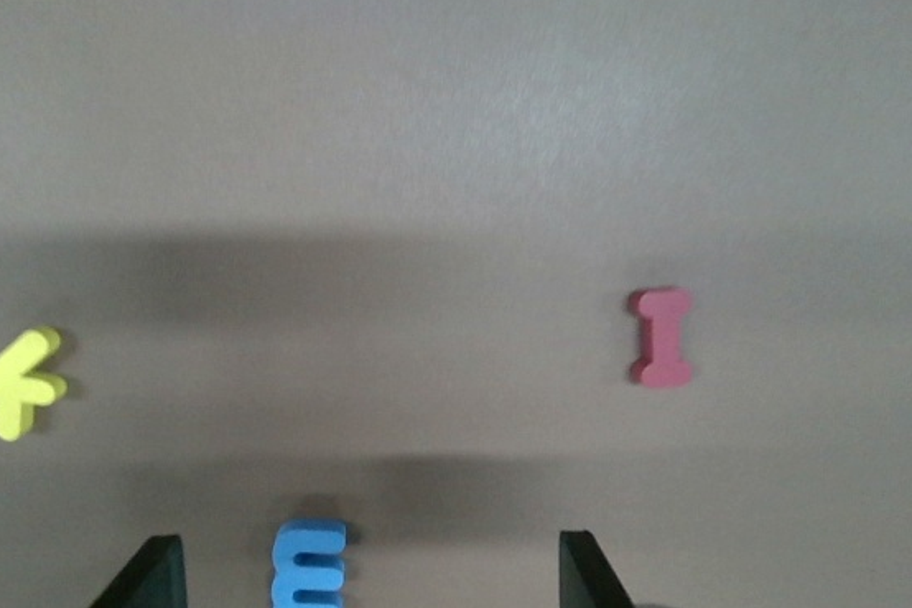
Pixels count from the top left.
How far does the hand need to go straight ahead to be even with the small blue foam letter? 4.4 cm.
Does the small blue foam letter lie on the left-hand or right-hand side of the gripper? Left.
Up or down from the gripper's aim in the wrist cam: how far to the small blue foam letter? 3.2 cm down.
